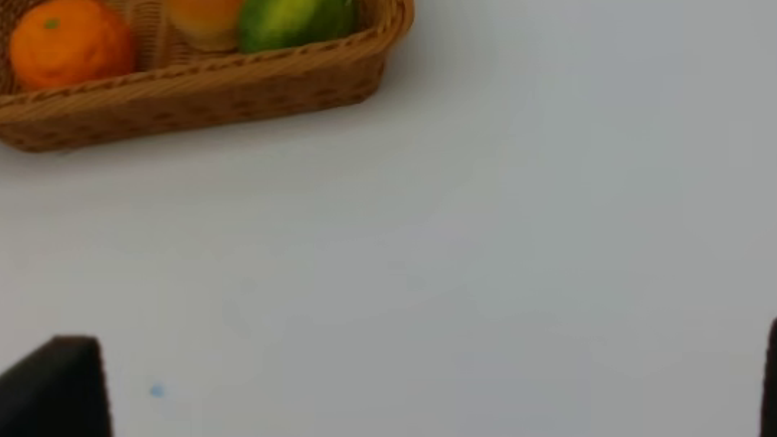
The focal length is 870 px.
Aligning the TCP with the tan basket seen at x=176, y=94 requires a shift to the left.
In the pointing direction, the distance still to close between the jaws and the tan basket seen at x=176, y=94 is 35.6 cm.
